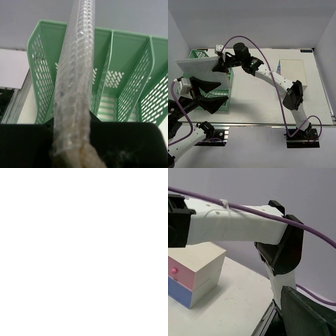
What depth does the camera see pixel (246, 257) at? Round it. From the look of it, pixel (246, 257) is 1.00 m from the camera.
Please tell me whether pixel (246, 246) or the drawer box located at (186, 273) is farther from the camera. Checking pixel (246, 246) against the drawer box located at (186, 273), the farther from the camera turns out to be pixel (246, 246).
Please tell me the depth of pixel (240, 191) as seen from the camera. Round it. The depth of pixel (240, 191) is 0.89 m.
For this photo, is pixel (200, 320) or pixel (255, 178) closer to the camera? Between pixel (255, 178) and pixel (200, 320), the nearer to the camera turns out to be pixel (200, 320).
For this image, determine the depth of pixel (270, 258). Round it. The estimated depth of pixel (270, 258) from the camera is 0.44 m.
